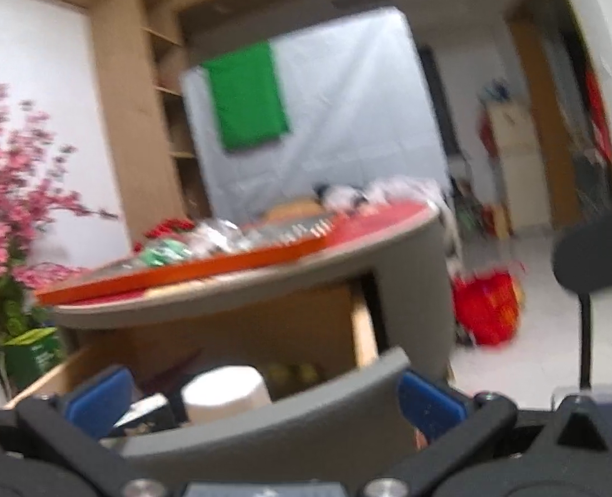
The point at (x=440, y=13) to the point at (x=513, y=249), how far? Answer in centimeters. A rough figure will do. Around 246 centimeters.
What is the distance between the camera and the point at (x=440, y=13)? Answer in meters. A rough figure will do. Around 3.59 meters.
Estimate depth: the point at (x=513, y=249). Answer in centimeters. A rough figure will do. Around 339 centimeters.
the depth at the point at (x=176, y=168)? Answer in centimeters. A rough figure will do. Around 225 centimeters.
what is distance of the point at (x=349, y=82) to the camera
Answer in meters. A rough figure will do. Around 1.97 meters.
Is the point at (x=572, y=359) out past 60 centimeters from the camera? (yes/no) Yes.
